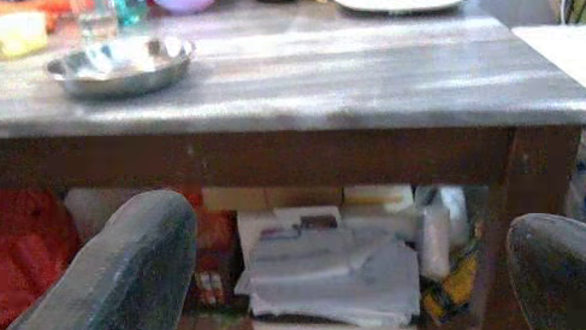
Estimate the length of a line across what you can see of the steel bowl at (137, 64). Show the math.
Physical size ≈ 15.0 cm
Edges: (52, 75), (189, 59)
Apparent size = √((189 - 52)² + (75 - 59)²) = 138 px
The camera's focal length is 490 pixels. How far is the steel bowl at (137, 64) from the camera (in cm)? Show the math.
Distance = focal length × physical size / apparent size = 490 × 15.0 / 138 = 53.3 cm
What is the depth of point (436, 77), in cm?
50.6
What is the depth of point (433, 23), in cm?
72.9
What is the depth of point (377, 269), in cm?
96.0
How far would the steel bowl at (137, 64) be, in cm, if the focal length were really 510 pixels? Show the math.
Distance = focal length × physical size / apparent size = 510 × 15.0 / 138 = 55.4 cm
